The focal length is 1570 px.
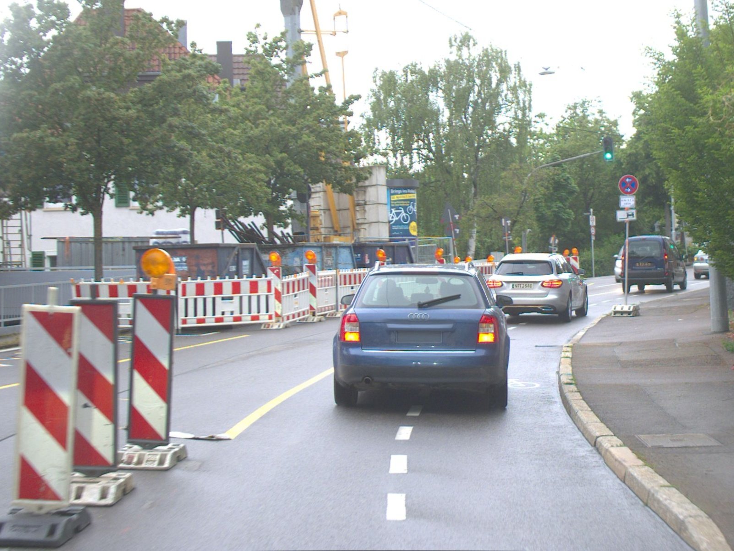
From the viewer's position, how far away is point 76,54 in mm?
32890

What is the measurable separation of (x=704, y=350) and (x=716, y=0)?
610cm

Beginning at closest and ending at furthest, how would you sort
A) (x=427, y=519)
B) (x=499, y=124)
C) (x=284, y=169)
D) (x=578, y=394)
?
1. (x=427, y=519)
2. (x=578, y=394)
3. (x=284, y=169)
4. (x=499, y=124)

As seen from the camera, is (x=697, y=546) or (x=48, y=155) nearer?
(x=697, y=546)

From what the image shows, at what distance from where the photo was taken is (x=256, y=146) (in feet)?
132

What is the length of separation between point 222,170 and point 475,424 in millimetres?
24179

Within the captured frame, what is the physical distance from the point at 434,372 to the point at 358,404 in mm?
1115

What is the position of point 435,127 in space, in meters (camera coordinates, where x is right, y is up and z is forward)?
(3.24, 6.97, 74.77)

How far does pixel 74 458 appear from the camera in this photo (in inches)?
331

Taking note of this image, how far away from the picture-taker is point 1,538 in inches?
303

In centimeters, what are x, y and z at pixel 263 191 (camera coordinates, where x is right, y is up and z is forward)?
(-258, 209, 3933)

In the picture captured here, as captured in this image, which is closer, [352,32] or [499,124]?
[352,32]

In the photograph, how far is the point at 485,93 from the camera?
74.5m

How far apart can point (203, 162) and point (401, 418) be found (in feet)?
63.1

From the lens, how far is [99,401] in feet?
31.9

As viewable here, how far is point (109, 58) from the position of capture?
32779 millimetres

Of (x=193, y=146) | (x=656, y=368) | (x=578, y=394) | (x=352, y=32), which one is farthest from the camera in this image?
(x=352, y=32)

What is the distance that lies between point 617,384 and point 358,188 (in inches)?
1121

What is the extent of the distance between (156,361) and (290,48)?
35.2 metres

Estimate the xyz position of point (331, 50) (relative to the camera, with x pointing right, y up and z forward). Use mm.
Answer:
(-1122, 7097, 49873)

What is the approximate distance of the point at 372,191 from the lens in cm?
5049

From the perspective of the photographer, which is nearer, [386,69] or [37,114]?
[37,114]

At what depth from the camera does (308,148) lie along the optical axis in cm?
4335
